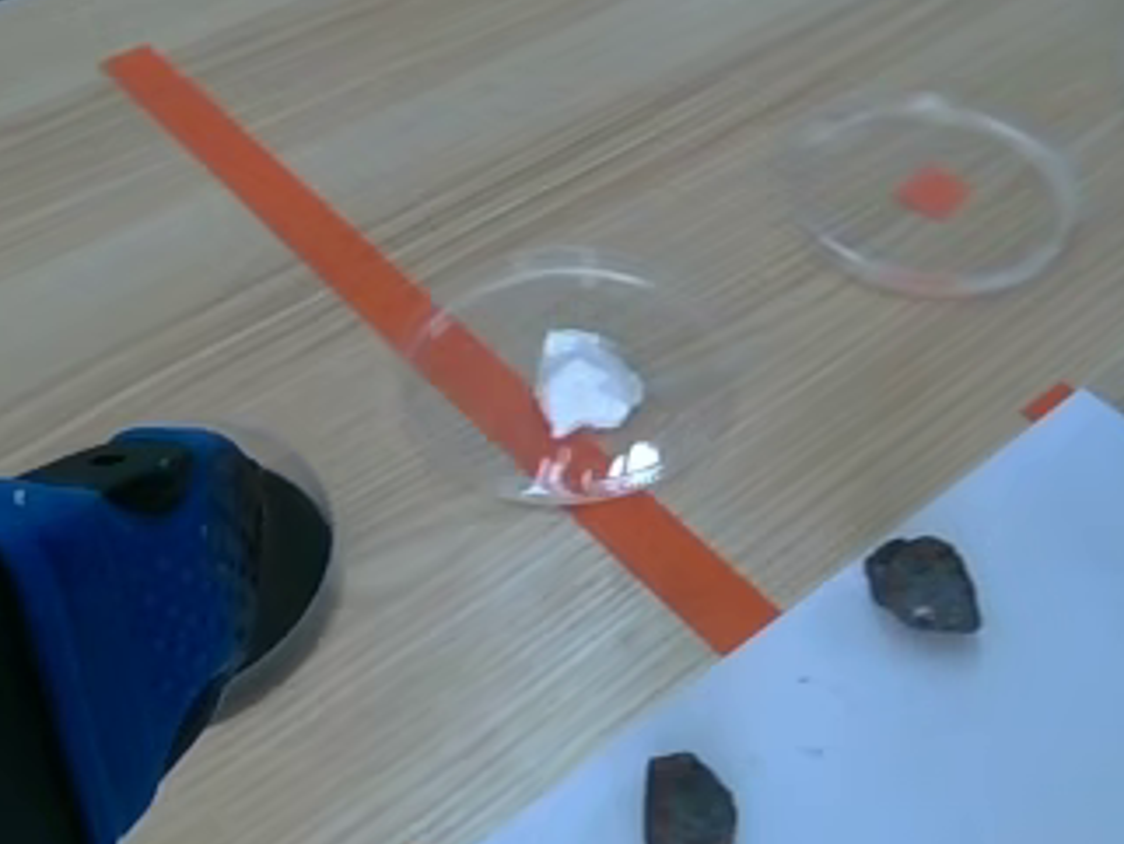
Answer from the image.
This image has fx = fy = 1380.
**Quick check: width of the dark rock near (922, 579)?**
0.9 inches

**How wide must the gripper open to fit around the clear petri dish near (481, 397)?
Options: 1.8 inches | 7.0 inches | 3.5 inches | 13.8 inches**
3.5 inches

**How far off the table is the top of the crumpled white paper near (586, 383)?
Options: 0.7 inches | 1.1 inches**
0.7 inches

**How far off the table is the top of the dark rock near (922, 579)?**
0.8 inches

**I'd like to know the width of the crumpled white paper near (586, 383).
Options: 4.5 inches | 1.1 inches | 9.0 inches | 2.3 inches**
1.1 inches

